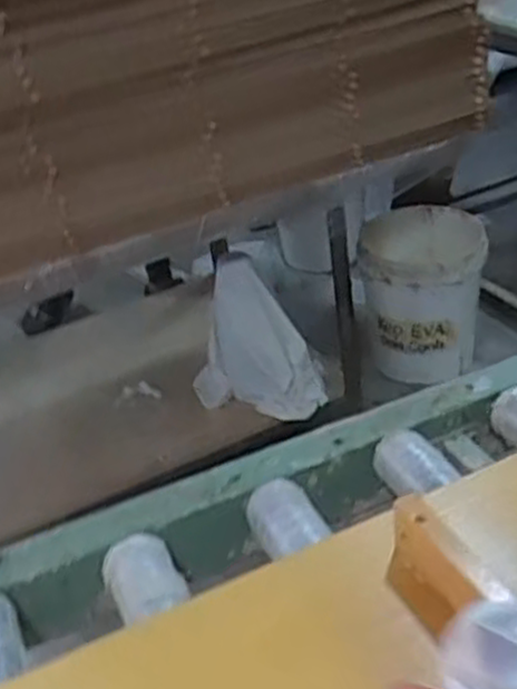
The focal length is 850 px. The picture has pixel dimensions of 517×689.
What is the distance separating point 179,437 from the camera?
175.1 centimetres

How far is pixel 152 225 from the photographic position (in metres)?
1.371

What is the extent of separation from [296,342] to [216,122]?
1.966 ft

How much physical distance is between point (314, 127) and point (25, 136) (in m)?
0.481

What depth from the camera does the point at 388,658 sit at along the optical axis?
0.639m

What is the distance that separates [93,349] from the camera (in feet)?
6.679

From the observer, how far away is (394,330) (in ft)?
6.753

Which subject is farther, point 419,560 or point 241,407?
point 241,407

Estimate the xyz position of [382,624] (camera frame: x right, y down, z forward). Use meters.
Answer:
(0.096, 0.217, 0.653)

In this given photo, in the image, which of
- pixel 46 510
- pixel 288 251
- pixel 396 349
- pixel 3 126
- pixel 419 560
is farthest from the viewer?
pixel 288 251

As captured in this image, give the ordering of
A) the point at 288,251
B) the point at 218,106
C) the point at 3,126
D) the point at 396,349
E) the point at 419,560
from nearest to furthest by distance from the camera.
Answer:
the point at 419,560 → the point at 3,126 → the point at 218,106 → the point at 396,349 → the point at 288,251

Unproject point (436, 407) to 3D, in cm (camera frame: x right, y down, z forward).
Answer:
(19.4, 6.9, 92.7)

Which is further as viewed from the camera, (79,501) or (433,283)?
(433,283)

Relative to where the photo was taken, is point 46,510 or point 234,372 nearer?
point 46,510

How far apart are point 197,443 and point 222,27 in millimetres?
853

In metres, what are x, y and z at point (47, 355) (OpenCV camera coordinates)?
(-0.501, 0.025, 2.003)

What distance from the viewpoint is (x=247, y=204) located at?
1.445 m

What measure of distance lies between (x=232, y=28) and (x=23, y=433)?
0.886 metres

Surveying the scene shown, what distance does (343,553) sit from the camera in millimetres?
720

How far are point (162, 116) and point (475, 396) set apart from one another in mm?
650

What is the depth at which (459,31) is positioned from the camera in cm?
145.3

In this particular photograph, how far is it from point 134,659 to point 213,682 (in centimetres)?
6.5

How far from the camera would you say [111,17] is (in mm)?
1125
